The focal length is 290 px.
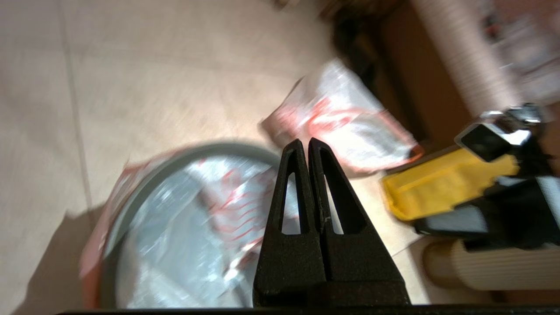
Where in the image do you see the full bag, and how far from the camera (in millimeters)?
[346,117], 713 millimeters

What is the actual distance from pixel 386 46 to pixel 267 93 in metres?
0.750

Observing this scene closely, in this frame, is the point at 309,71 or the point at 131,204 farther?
the point at 309,71

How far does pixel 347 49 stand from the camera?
120.2 cm

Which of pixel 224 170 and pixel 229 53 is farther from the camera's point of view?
pixel 229 53

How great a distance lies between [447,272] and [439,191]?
0.814ft

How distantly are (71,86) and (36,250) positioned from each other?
30.0 cm

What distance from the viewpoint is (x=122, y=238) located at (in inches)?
8.81

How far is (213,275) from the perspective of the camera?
33.9 cm

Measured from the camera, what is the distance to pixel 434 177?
79.8 cm

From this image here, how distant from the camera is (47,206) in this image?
44.0 cm

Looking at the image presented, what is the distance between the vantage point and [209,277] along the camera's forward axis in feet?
1.092

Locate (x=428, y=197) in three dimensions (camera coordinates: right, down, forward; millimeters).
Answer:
(436, 108, 820)

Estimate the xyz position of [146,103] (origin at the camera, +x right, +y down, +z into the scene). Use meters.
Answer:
(-0.280, -0.122, 0.606)

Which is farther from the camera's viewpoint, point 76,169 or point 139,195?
point 76,169

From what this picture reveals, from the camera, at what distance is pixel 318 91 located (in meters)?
0.768

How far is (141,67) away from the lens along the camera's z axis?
2.091ft

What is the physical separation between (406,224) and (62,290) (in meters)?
0.889
